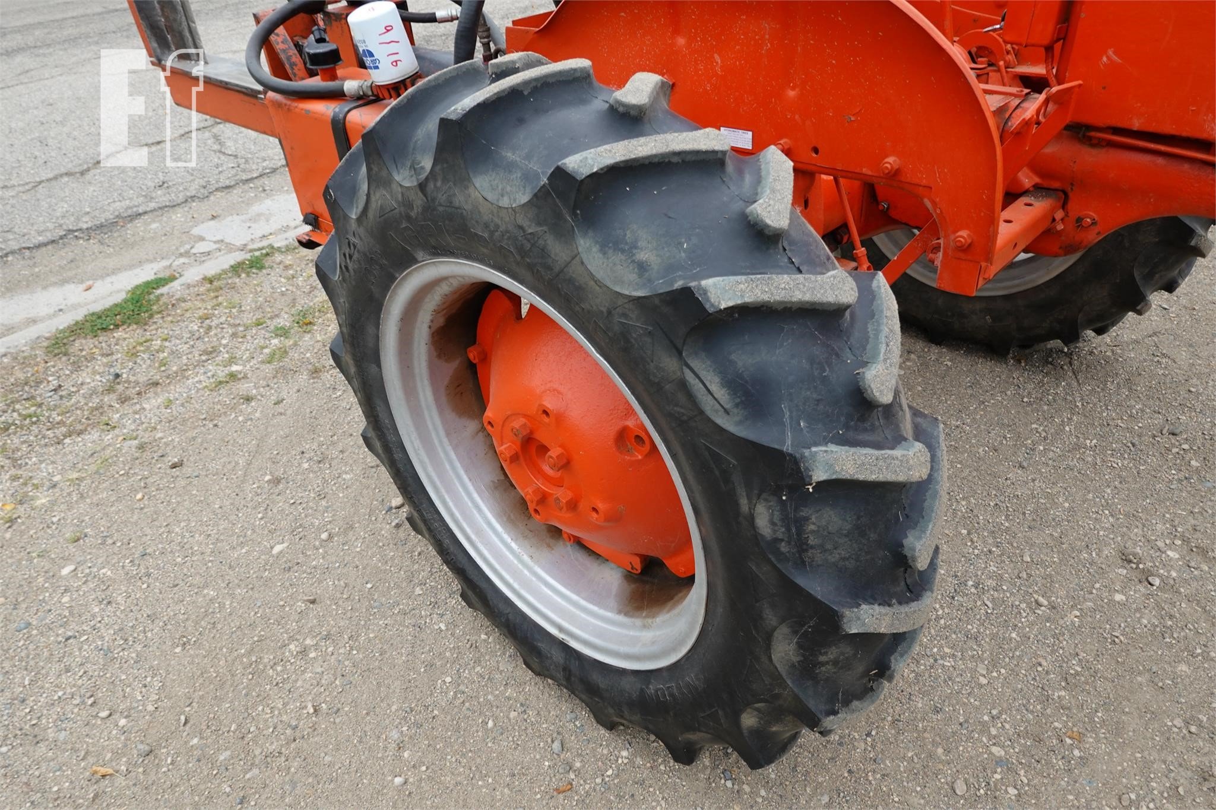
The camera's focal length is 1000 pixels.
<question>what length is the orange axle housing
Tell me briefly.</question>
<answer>Approximately 52 centimeters.</answer>
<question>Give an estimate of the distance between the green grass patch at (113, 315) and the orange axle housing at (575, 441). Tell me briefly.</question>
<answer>They're about 201 centimeters apart.</answer>
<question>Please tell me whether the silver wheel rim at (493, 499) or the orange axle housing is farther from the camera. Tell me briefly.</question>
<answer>The farther one is the silver wheel rim.</answer>
